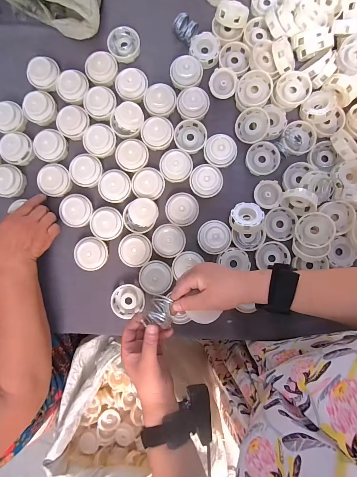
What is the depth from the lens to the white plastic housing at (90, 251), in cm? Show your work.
Edges: (73, 254), (108, 254)
Real span across the line of sight ≈ 6.8 cm
Apparent span = 108 - 73 = 35 px
Focal length ≈ 260 px
Distance from the camera = focal length * real span / apparent span = 260 * 6.8 / 35 = 50.5 cm
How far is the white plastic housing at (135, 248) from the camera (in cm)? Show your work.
Edges: (118, 250), (152, 250)
Real span across the line of sight ≈ 6.5 cm
Apparent span = 152 - 118 = 34 px
Distance from the camera = focal length * real span / apparent span = 260 * 6.5 / 34 = 49.7 cm
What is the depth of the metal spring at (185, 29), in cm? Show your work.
Edges: (175, 18), (196, 34)
Real span across the line of sight ≈ 5.3 cm
Apparent span = sqrt((196 - 175)^2 + (34 - 18)^2) = 26 px
Distance from the camera = focal length * real span / apparent span = 260 * 5.3 / 26 = 53.0 cm
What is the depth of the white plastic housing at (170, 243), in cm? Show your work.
Edges: (168, 223), (168, 258)
Real span across the line of sight ≈ 6.5 cm
Apparent span = 258 - 223 = 35 px
Distance from the camera = focal length * real span / apparent span = 260 * 6.5 / 35 = 48.3 cm
